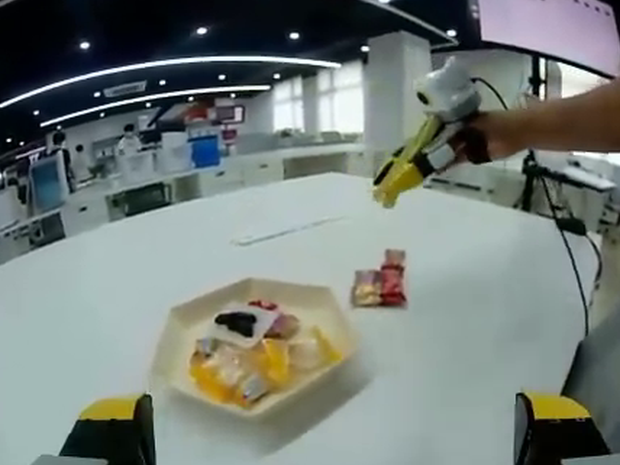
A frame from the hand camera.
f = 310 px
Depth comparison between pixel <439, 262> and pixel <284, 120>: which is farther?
pixel <284, 120>
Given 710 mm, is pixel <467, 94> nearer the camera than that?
Yes
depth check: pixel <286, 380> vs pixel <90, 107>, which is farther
pixel <90, 107>
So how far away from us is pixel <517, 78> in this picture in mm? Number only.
3506
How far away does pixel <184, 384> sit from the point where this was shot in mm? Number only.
249
